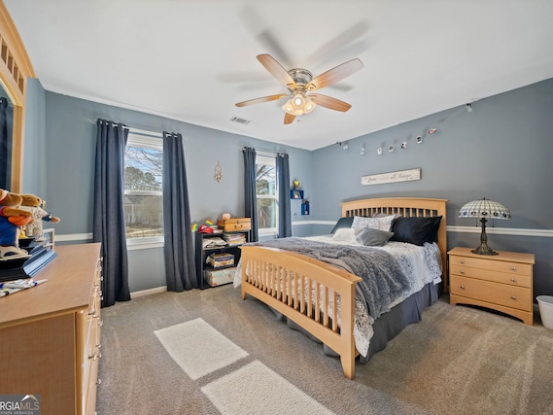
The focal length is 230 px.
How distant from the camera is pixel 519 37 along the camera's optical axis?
177cm

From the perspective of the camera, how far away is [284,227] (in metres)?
4.65

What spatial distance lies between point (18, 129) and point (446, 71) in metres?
3.64

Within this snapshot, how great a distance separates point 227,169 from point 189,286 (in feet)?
6.35

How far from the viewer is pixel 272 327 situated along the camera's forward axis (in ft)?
7.59

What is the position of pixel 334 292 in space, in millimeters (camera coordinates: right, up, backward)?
(439, -628, -1702)

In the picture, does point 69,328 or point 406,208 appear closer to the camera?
point 69,328

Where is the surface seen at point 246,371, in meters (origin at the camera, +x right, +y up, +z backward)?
(-0.21, -1.20, -1.72)

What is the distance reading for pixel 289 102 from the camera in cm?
228

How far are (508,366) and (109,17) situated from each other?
385 centimetres

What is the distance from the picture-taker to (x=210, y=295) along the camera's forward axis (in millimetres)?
3202

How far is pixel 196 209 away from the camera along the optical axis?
374 cm

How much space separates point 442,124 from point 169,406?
4181 millimetres

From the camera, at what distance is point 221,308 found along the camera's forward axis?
279cm

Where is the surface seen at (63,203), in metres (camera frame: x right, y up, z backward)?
(-2.46, 0.05, -2.86)

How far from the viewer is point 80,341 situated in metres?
0.84

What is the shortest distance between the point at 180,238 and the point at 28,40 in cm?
240

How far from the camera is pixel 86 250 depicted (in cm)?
189

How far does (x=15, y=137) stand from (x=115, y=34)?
3.41 feet

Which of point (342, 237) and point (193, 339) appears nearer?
point (193, 339)

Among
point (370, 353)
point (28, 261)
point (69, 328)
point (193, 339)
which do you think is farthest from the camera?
point (193, 339)

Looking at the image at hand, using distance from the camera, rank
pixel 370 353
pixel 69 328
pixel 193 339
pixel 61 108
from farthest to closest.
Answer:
pixel 61 108 > pixel 193 339 > pixel 370 353 > pixel 69 328

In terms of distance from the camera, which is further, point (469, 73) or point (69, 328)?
point (469, 73)
